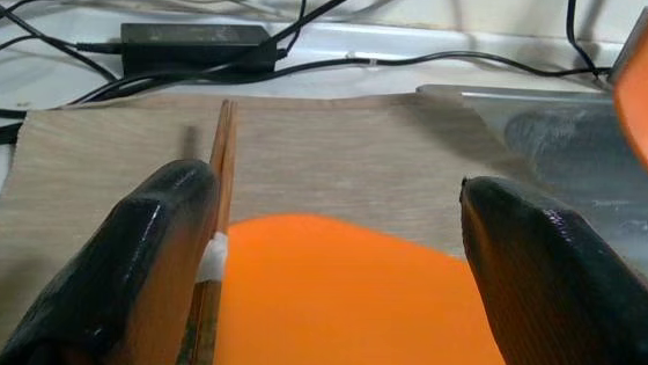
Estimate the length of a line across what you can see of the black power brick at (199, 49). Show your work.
Actual span ≈ 17.2 cm
Opposite edges: (81, 49), (279, 49)
Span in the image = 279 − 81 = 198 px
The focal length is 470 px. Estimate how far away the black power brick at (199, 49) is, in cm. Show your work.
Distance from the camera = focal length × actual span / span in the image = 470 × 17.2 / 198 = 40.8 cm
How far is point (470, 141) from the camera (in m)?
0.361
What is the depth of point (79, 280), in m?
0.061
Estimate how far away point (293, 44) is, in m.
0.478
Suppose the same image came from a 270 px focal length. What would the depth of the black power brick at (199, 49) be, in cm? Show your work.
Distance from the camera = focal length × actual span / span in the image = 270 × 17.2 / 198 = 23.5 cm
